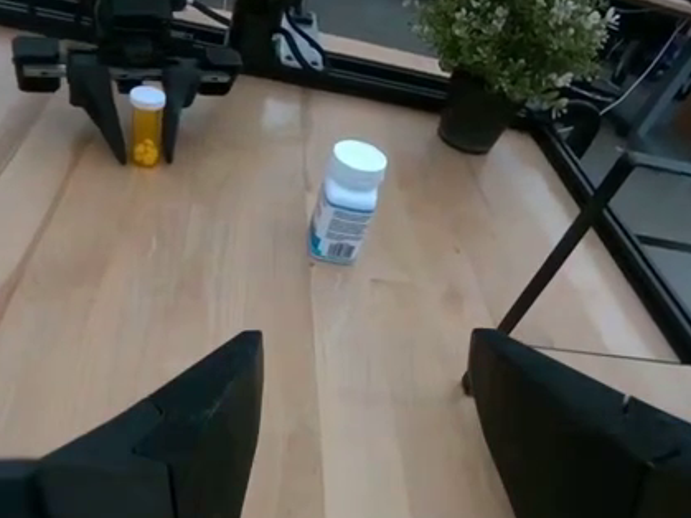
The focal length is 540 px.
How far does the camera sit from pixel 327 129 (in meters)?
0.56

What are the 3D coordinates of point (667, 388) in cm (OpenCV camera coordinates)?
(19.9, 8.0, 34.1)

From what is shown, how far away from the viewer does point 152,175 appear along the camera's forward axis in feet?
1.40

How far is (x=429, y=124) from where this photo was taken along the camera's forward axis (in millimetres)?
637

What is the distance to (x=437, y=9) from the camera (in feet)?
1.67

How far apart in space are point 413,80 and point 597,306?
360 millimetres

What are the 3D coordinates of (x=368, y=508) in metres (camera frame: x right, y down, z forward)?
(0.012, 0.130, 0.278)

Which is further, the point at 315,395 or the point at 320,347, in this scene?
the point at 320,347

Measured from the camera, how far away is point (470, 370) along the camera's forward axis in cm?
10.9

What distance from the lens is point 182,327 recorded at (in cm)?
32.7

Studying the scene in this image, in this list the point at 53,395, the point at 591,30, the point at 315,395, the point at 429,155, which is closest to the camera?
the point at 53,395

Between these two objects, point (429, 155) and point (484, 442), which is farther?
point (429, 155)

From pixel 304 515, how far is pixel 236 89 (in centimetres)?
44.9

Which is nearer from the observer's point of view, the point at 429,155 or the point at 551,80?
the point at 551,80

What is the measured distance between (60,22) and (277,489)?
537 millimetres

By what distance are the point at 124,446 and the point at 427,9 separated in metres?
0.54

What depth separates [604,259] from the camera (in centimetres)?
52.0

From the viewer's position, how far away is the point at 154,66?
0.44 meters

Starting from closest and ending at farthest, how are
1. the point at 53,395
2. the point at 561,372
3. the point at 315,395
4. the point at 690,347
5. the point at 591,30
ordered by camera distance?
1. the point at 561,372
2. the point at 53,395
3. the point at 315,395
4. the point at 690,347
5. the point at 591,30

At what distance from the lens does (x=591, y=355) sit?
344mm

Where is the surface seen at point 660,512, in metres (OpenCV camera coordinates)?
(0.033, 0.027, 0.058)

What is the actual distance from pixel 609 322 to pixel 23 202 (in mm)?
462

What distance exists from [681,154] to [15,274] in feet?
11.68
